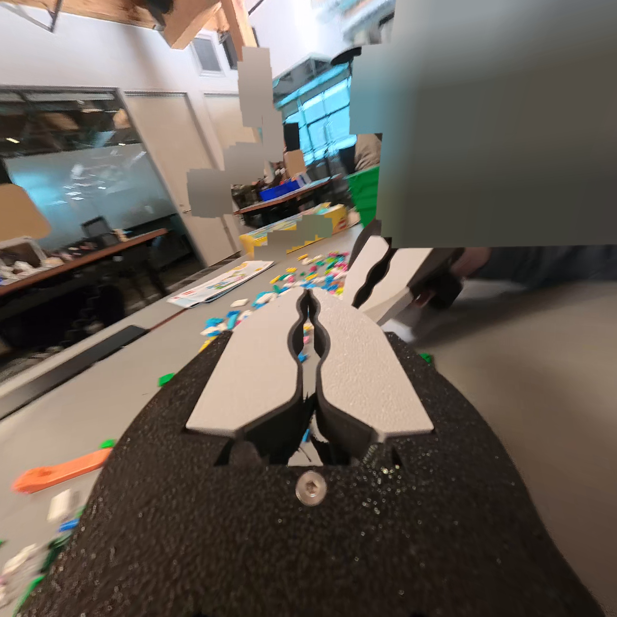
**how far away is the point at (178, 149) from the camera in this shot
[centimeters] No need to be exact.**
382 cm

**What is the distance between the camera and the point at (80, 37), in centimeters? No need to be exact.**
289 cm

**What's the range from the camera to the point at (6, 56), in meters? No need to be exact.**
2.50 m

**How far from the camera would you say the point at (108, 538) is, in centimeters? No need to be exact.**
5 cm

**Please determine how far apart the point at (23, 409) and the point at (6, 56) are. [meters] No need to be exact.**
4.21 m

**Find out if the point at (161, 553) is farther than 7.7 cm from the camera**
no

